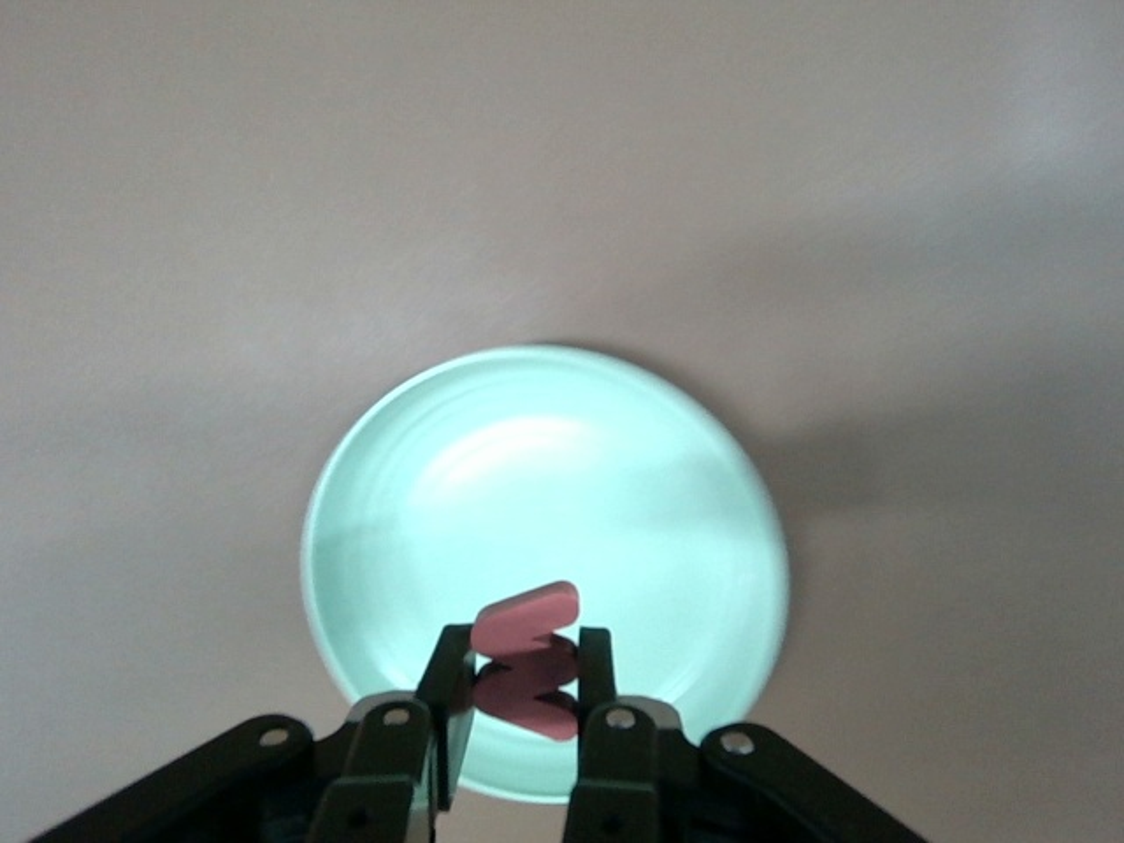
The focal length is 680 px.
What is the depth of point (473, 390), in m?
0.285
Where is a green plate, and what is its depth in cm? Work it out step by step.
Position in the image: (517, 469)
Endpoints: (309, 506), (785, 562)
Apparent size = sqrt((785 - 309)**2 + (562 - 506)**2) = 479 px
Actual size ~ 19.5 cm
Depth = focal length * actual size / apparent size = 680 * 19.5 / 479 = 27.7 cm
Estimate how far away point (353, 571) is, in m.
0.303
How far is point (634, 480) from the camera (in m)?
0.289
